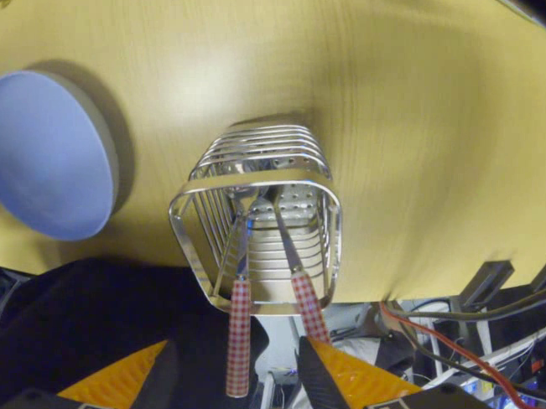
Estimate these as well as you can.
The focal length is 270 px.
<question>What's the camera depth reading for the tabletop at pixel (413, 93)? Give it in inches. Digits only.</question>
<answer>7</answer>
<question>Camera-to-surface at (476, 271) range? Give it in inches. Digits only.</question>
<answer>11</answer>
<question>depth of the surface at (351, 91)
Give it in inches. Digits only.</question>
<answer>7</answer>
